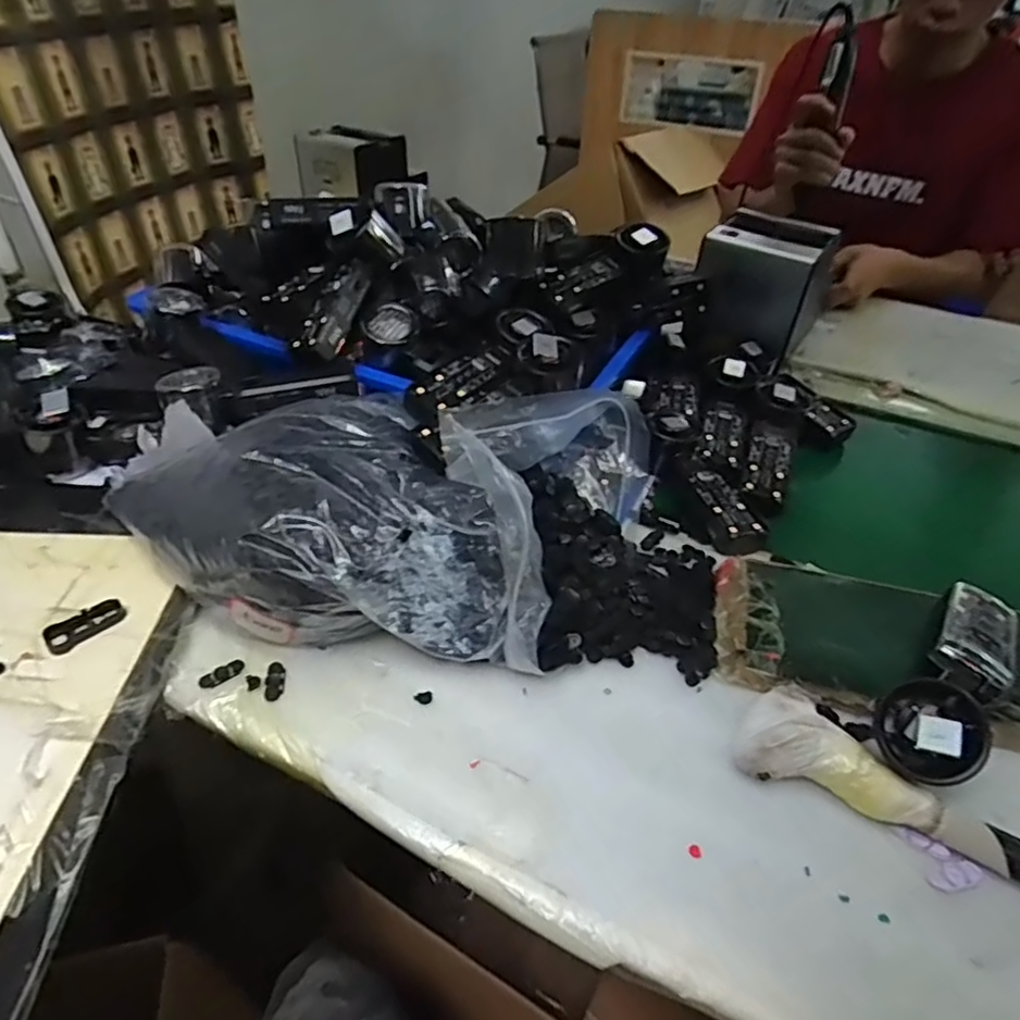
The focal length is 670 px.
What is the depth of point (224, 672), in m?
0.455
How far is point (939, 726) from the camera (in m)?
0.376
